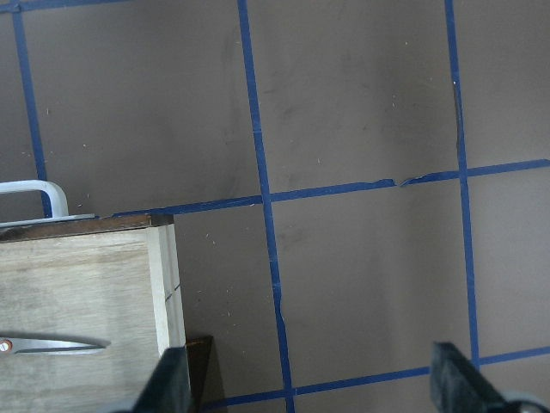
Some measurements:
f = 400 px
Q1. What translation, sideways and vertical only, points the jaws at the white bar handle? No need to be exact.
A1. Left by 18 cm; up by 5 cm.

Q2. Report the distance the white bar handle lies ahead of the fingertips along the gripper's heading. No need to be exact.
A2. ~15 cm.

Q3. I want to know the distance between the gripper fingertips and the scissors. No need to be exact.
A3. ~30 cm.

